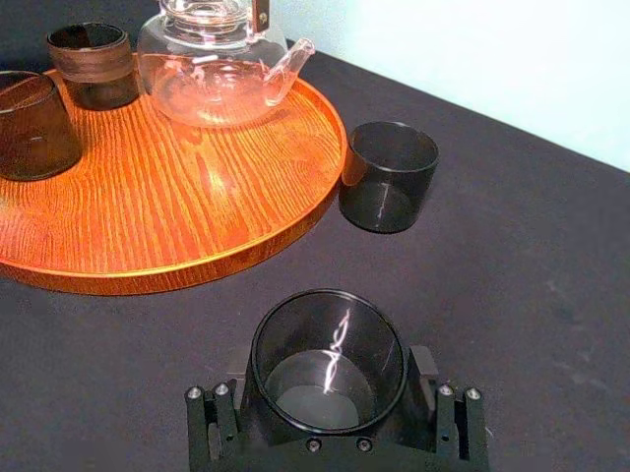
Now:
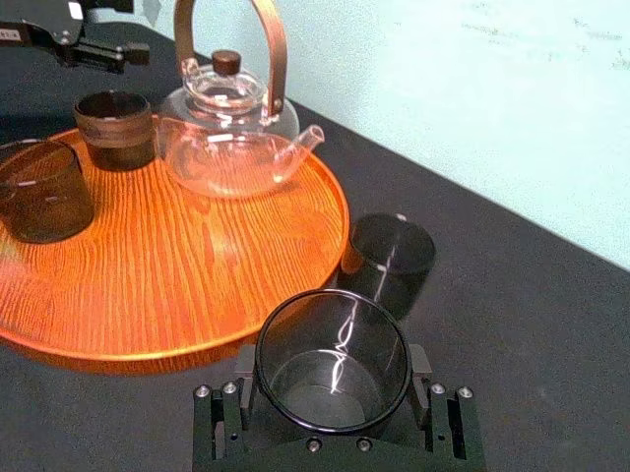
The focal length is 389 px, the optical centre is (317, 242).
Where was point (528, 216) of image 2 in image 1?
[527, 130]
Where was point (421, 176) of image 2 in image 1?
[416, 98]
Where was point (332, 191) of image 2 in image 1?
[326, 115]
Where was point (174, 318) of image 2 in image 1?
[177, 239]
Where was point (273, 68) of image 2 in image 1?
out of view
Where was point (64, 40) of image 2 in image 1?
out of view
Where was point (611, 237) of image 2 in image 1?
[614, 141]
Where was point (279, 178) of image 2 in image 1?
[270, 102]
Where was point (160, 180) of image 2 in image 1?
[148, 116]
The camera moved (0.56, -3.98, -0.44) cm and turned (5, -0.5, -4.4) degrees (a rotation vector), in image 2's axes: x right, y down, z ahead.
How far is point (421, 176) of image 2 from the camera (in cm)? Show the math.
Match in image 1: (416, 98)
Lens distortion: small
With the camera's turn undone = (416, 98) rotated by (-5, 0.5, 4.4) degrees = (426, 143)
Parallax in y = 143 - 176 = -33 px
Pixels from centre = 143 - 242 = -99 px
Depth = (focal length × move down - pixels from centre × move ahead) / parallax = (389 × (-3.98) - (-99) × (-0.44)) / (-33) = (-1548.22 - 43.56) / (-33) = -1591.78 / (-33) = 48.2 cm
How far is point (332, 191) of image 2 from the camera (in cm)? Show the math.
Match in image 1: (326, 115)
Lens distortion: small
With the camera's turn undone = (326, 115) rotated by (-5, 0.5, 4.4) degrees = (337, 153)
Parallax in y = 153 - 191 = -38 px
Pixels from centre = 153 - 242 = -89 px
Depth = (focal length × move down - pixels from centre × move ahead) / parallax = (389 × (-3.98) - (-89) × (-0.44)) / (-38) = (-1548.22 - 39.16) / (-38) = -1587.38 / (-38) = 41.8 cm
